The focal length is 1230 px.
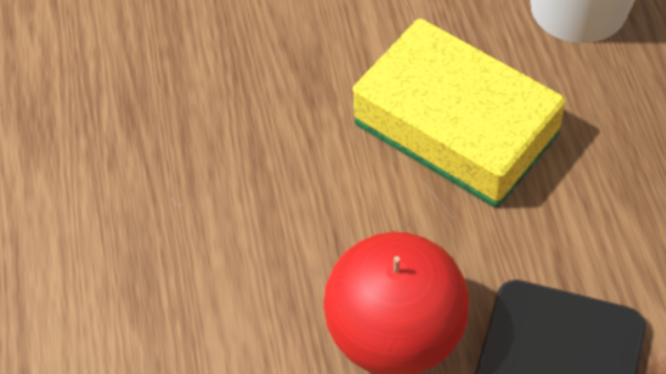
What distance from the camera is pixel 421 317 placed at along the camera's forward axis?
530 millimetres

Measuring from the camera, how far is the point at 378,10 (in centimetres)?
69.8

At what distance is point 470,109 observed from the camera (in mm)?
618

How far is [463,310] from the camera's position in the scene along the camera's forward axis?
545 millimetres

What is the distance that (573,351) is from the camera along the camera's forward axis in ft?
1.86

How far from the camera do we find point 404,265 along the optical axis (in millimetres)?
536
